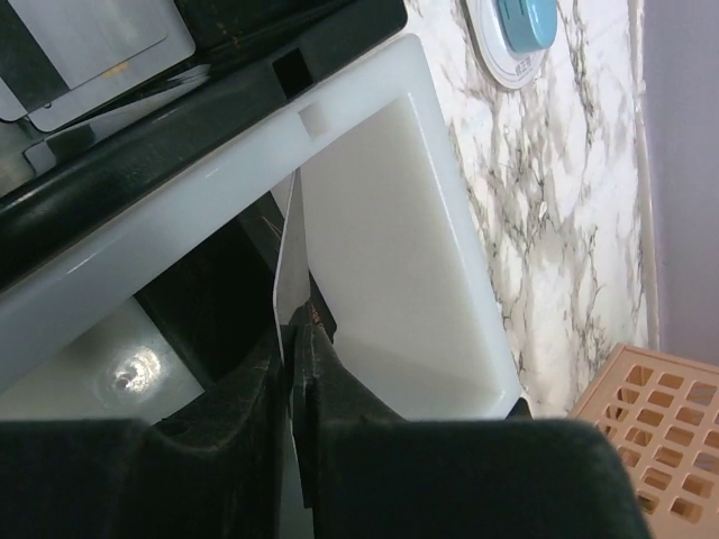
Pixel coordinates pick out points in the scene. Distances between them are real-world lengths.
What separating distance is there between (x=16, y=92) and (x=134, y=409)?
0.100 metres

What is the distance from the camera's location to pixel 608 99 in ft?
1.167

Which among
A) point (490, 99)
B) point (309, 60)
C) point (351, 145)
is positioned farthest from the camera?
point (490, 99)

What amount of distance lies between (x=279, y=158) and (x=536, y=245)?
10.43 inches

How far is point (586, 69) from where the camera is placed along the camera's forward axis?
32.9 cm

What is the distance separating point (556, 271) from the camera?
1.127ft

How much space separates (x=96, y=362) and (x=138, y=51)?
9.4cm

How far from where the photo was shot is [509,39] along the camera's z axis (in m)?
0.257

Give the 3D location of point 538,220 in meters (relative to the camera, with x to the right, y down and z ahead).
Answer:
(0.112, -0.031, 0.317)

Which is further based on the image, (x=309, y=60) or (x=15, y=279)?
(x=309, y=60)

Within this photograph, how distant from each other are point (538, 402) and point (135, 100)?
1.077 ft

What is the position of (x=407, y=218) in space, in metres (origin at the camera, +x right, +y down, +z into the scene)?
(0.012, -0.013, 0.130)

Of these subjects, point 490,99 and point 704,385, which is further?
point 704,385

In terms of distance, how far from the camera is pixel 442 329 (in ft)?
0.501

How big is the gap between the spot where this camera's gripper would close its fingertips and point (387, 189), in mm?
52

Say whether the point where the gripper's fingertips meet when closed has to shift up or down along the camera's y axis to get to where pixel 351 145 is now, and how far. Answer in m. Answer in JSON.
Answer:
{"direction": "up", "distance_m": 0.051}

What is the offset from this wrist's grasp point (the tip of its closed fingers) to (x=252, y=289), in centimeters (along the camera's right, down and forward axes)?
(-1.9, -1.2, 2.4)

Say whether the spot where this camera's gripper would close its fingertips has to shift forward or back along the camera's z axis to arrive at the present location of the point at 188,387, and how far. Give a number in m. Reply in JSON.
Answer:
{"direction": "forward", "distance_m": 0.019}

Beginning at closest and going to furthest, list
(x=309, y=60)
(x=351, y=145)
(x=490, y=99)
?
(x=309, y=60)
(x=351, y=145)
(x=490, y=99)

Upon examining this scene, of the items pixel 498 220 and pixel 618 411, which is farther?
pixel 618 411

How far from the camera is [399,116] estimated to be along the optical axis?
0.362 feet

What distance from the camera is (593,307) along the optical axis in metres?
0.396

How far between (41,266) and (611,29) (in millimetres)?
387

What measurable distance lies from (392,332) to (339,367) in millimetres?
72

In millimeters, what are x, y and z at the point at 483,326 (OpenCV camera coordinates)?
(36, 16, 145)

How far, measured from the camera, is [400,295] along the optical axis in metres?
0.156

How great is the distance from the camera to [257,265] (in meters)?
0.172
